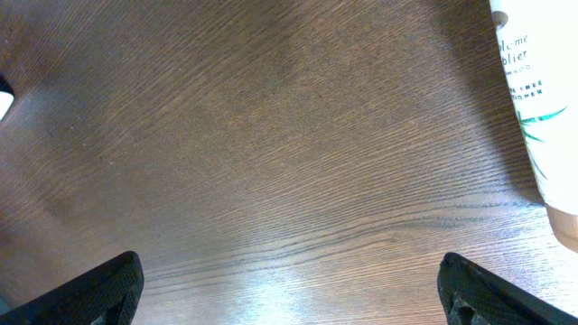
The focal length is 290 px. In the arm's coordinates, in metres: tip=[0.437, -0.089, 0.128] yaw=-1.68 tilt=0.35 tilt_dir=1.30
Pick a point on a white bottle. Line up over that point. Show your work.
White bottle: pixel (533, 99)
Going straight down, the gripper lands at: (350, 146)
Error right in the picture ≈ 0.084 m
Error up in the picture ≈ 0.046 m
Picture right, in the arm's axes = (cos(yaw), sin(yaw)) = (cos(-1.68), sin(-1.68)) = (-0.109, -0.994)
Picture up, in the arm's axes = (-sin(yaw), cos(yaw)) = (0.994, -0.109)
Move = error right · picture right + error up · picture up = 0.084 · (-0.109, -0.994) + 0.046 · (0.994, -0.109) = (0.037, -0.089) m
New position = tip + move = (0.437, -0.089) + (0.037, -0.089) = (0.474, -0.178) m
Distance to move = √(0.037² + (-0.089)²) = 0.096 m
Lined up before moving (within 0.02 m)? 0.096 ≥ 0.02, so no
